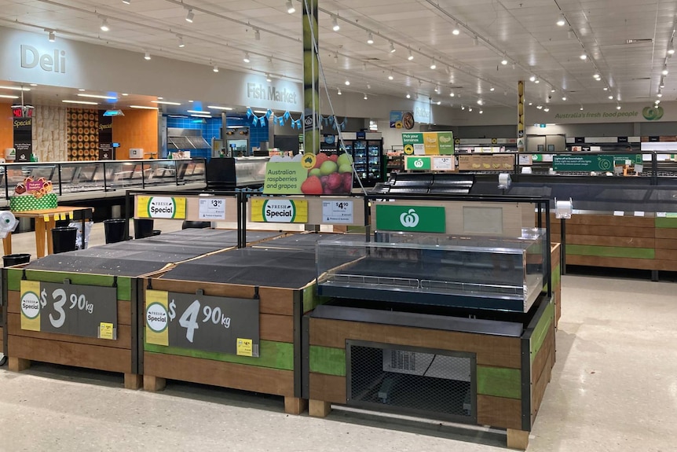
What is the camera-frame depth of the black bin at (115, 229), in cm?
734.0
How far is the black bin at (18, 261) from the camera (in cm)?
498.8
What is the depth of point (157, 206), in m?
4.58
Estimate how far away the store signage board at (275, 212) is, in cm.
419.5
